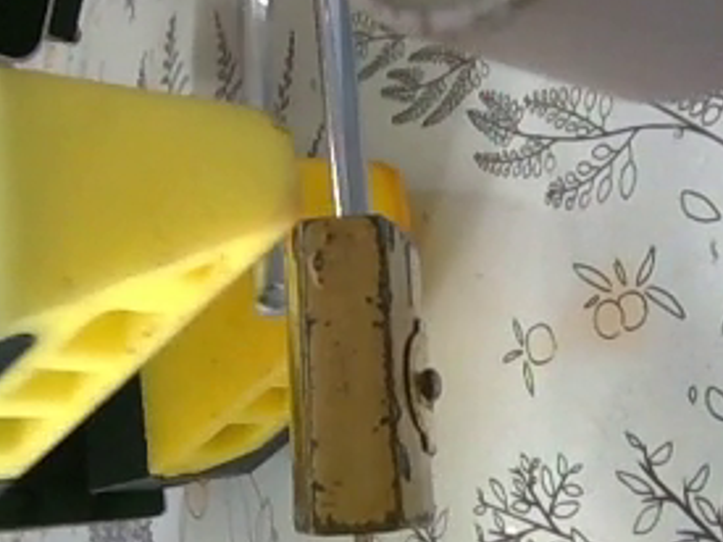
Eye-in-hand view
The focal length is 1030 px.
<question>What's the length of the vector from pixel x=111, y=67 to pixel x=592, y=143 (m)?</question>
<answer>0.212 metres</answer>
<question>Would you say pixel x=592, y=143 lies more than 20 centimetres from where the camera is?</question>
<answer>no</answer>
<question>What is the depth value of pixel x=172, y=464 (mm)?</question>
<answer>167 millimetres</answer>
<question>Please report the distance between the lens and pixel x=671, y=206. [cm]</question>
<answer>12.6 centimetres</answer>
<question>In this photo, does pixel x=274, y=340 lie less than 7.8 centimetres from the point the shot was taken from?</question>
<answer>no</answer>
